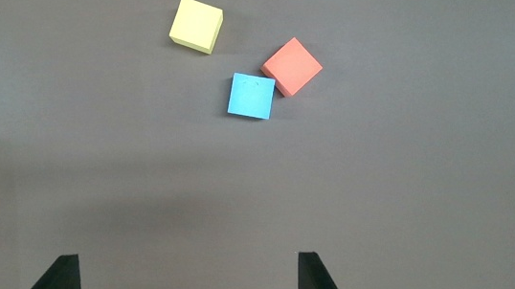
Input: A horizontal line sweeps down the photo from the top edge. Which of the light blue block @ 251,99 or the yellow block @ 197,22 does it touch first?
Output: The yellow block.
Input: Using top-left origin pixel coordinates, which of the yellow block @ 197,22 or the light blue block @ 251,99 has the minimum vertical coordinate?
Output: The yellow block.
